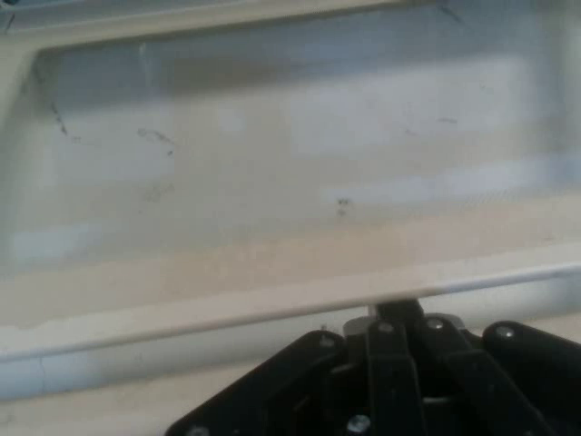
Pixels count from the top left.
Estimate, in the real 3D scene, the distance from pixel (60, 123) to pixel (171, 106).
Roughly 0.07 m
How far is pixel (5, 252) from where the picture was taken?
Roughly 0.32 m
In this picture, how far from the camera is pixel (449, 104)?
Roughly 0.35 m
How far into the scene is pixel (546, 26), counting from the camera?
Roughly 0.37 m
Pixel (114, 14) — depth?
Roughly 0.36 m
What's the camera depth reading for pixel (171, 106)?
Roughly 0.35 m
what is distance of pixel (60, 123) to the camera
Roughly 0.34 m
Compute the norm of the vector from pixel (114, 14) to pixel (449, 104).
Roughly 0.22 m
